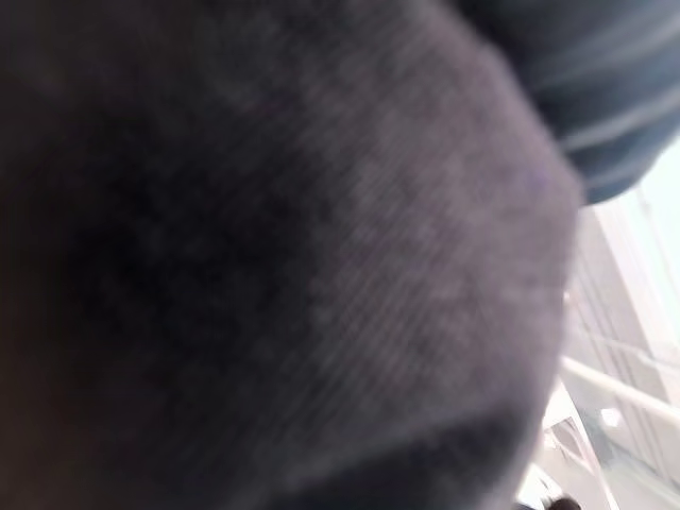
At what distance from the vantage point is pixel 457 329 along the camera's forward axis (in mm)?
69

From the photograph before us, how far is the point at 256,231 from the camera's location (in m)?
0.053

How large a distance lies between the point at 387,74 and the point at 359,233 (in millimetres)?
30

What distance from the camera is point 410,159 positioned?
65 mm

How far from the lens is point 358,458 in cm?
6.1

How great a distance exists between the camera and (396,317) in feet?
0.207

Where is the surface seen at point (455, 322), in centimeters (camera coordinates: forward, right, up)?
(6.9, 2.2, -1.0)

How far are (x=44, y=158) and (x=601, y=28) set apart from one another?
0.101m

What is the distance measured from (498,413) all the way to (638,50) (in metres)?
0.081

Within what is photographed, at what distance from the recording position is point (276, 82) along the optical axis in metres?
0.059

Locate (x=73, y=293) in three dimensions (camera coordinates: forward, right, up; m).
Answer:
(0.052, -0.043, -0.003)

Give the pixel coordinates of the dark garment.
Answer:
(266, 255)

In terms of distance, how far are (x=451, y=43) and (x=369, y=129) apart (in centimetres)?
2.3

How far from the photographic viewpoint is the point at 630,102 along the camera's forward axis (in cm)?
7.6

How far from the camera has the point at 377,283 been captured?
6.2cm
